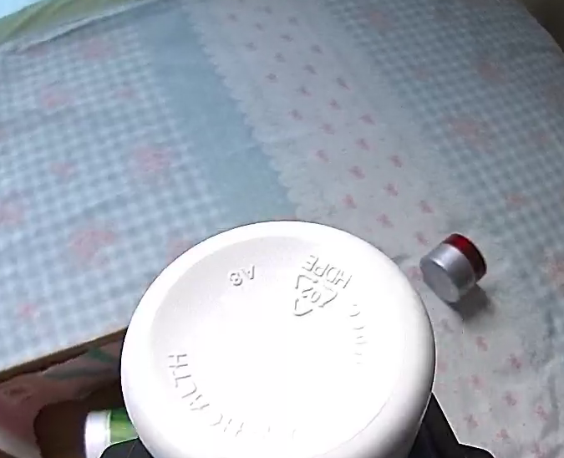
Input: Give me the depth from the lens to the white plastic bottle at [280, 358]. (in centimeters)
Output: 6.9 cm
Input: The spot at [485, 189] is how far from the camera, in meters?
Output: 0.538 m
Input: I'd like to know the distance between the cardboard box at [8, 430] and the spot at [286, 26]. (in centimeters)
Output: 55.3 cm
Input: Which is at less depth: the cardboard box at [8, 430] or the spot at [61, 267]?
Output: the cardboard box at [8, 430]
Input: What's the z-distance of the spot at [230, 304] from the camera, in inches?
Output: 2.9 in
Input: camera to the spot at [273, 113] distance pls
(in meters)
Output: 0.564 m
